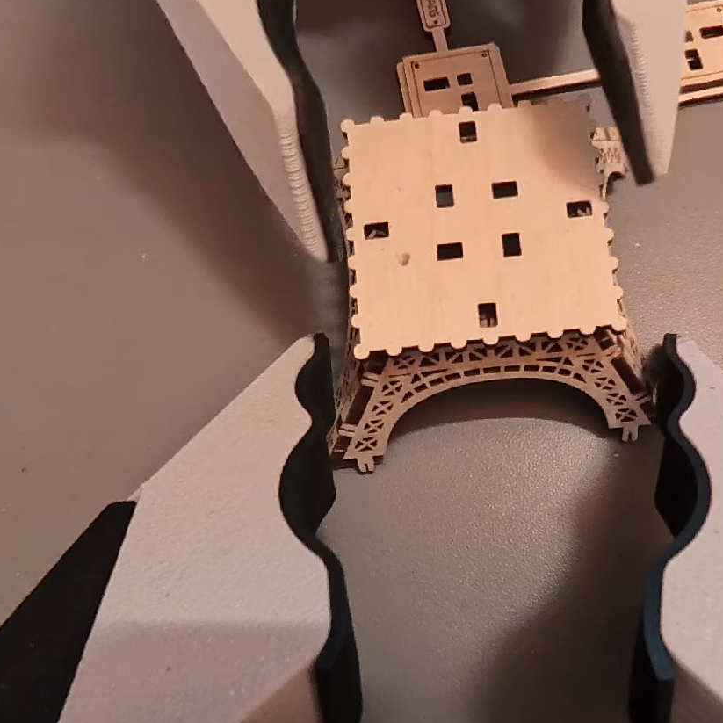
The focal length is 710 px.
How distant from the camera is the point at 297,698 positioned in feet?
0.226

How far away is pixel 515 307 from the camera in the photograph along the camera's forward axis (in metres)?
0.119

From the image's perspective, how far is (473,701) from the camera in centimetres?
13.0

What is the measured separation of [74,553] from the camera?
8.9cm

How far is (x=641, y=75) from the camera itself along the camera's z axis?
0.342 feet

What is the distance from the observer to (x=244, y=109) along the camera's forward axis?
11.8 centimetres

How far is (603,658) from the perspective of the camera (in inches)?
5.01

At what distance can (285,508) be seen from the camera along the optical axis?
93mm

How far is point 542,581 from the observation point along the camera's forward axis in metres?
0.134

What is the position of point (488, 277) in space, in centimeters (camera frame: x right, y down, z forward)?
(2.3, -1.4, 12.2)
